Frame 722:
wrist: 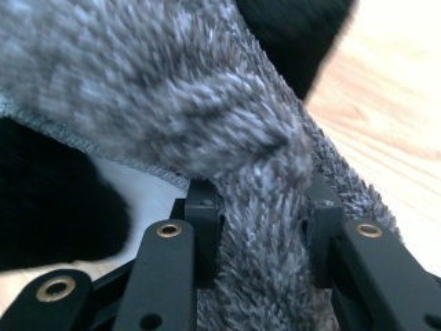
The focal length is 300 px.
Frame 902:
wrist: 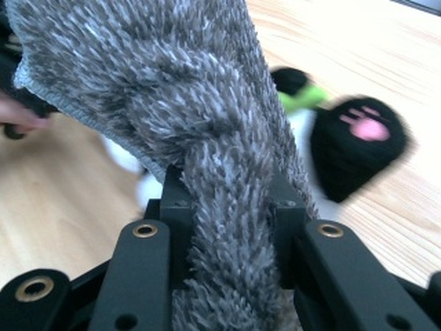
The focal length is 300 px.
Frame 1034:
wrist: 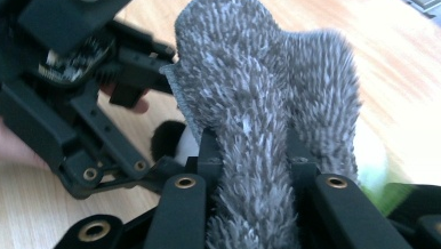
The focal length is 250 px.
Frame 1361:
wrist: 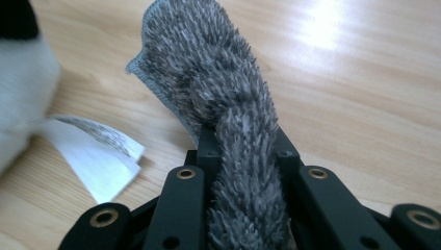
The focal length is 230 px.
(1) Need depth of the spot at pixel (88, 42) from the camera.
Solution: 199 mm
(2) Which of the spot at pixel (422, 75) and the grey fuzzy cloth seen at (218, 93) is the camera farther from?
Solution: the spot at pixel (422, 75)
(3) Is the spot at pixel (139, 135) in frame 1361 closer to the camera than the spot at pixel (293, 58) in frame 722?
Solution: no
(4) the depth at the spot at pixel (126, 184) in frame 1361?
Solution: 142 mm
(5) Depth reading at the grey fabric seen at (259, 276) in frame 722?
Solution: 73 mm
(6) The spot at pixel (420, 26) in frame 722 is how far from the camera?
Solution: 201 mm
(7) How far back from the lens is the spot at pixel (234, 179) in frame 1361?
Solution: 71 mm
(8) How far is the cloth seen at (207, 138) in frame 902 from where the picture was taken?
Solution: 86 mm
